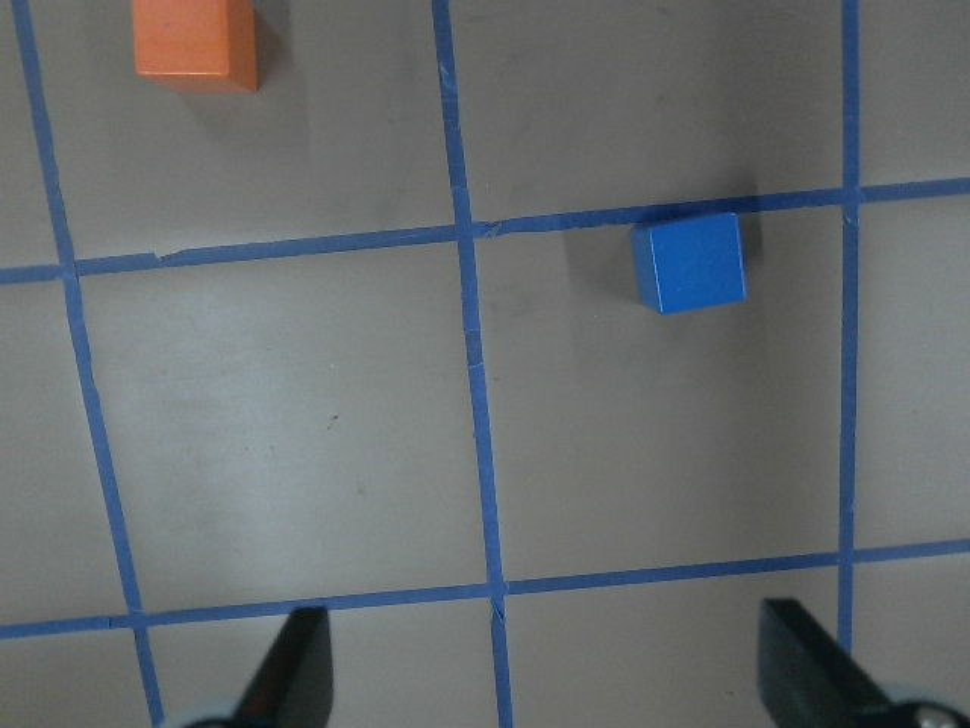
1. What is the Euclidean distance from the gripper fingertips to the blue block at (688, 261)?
That's about 273 mm.
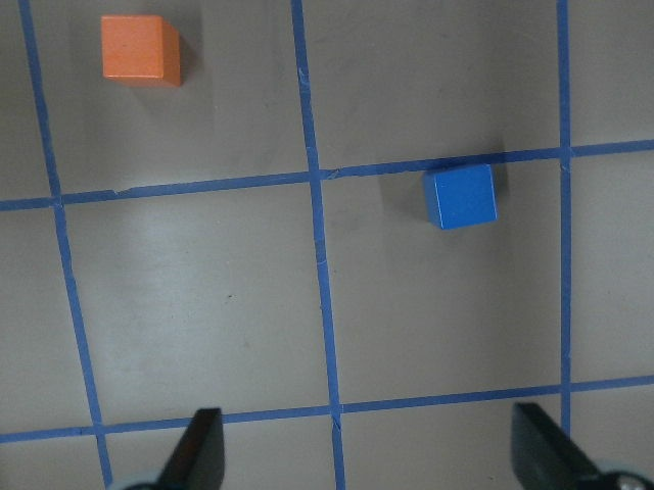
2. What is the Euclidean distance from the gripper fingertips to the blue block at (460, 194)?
That's about 281 mm.
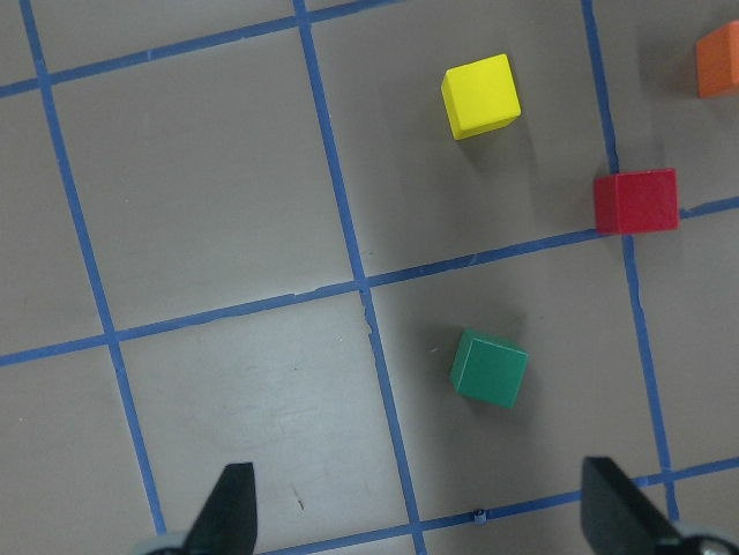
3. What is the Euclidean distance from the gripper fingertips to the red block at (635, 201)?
That's about 358 mm.
